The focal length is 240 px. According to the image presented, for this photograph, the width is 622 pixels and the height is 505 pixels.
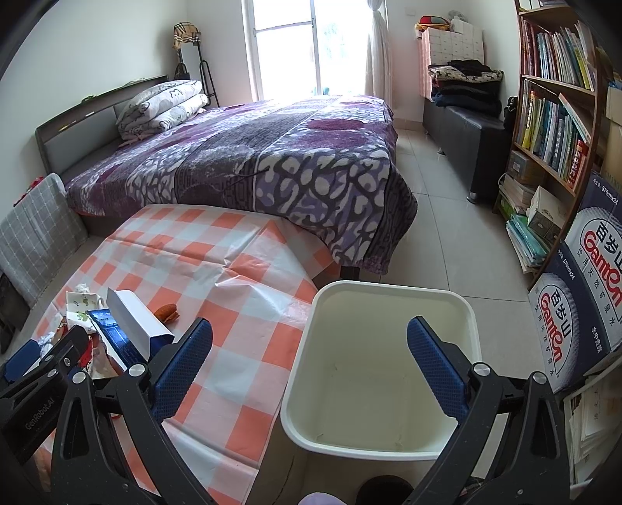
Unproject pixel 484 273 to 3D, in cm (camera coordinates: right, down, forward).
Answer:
(58.3, 6.5, 64.9)

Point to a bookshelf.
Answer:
(556,117)

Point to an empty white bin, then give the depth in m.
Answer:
(463,311), 0.281 m

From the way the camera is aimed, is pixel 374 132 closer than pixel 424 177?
Yes

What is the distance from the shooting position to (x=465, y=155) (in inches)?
36.59

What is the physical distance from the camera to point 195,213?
514 millimetres

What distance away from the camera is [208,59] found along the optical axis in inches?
75.23

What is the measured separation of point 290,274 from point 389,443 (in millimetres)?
364

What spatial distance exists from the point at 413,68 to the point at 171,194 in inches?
91.83

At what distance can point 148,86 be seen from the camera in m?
1.48

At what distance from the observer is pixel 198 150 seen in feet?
2.01

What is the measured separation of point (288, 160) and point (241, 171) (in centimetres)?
11.6

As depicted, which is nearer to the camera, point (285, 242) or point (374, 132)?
point (285, 242)

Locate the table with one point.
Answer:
(233, 369)

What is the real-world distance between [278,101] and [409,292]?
1.67 meters

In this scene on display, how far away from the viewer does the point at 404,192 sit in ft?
1.56

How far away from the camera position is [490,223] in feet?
2.77

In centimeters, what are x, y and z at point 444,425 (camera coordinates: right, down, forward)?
(19.0, 24.4, 23.4)

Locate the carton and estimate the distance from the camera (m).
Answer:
(128,326), 0.234 m

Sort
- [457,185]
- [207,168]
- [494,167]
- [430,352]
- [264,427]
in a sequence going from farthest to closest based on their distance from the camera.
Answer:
1. [457,185]
2. [494,167]
3. [207,168]
4. [264,427]
5. [430,352]

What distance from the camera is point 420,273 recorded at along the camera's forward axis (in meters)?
0.68
